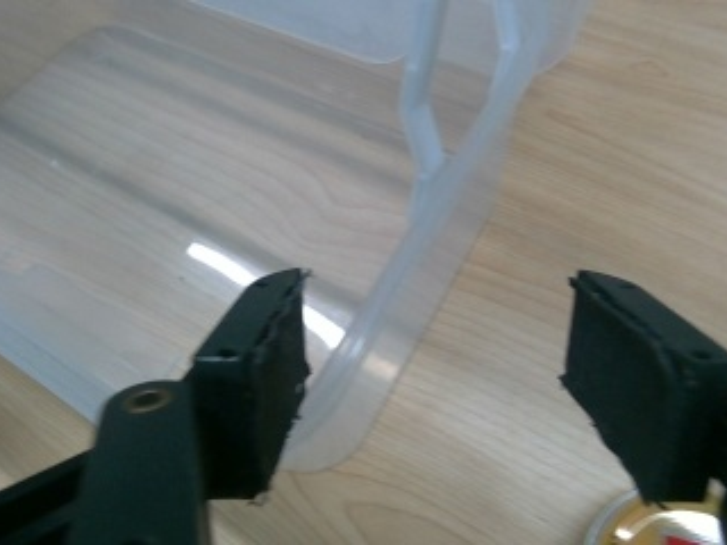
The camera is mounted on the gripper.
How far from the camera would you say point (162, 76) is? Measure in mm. 317 millimeters
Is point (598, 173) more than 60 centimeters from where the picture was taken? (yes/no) No
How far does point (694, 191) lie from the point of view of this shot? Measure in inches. 9.2 inches
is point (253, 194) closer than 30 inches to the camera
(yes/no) Yes
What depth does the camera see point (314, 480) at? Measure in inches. 7.8 inches
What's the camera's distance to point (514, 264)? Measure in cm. 23.0 centimeters
